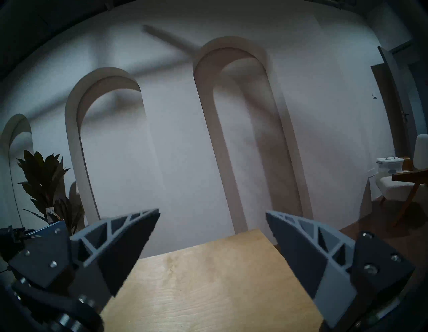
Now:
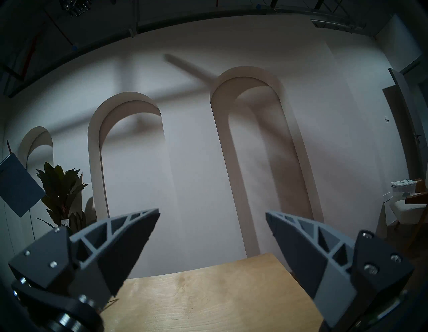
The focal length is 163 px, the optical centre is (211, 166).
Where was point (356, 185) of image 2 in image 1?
[341, 160]
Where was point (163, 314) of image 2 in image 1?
[152, 299]
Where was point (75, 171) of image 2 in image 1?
[55, 156]
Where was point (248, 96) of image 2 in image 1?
[233, 69]
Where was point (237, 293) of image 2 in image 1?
[226, 271]
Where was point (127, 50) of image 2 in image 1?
[104, 24]
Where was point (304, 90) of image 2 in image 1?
[291, 64]
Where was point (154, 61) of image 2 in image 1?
[132, 33]
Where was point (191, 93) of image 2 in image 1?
[172, 66]
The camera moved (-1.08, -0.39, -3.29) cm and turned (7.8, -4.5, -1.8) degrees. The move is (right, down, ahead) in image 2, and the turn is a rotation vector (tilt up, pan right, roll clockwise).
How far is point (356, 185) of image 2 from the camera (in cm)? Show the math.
Match in image 1: (341, 160)
Lens distortion: too large to triangulate
Depth by eye ~ 144.2 cm
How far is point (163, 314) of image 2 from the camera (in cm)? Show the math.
Match in image 1: (152, 299)
Lens distortion: too large to triangulate
Depth by eye ~ 36.3 cm
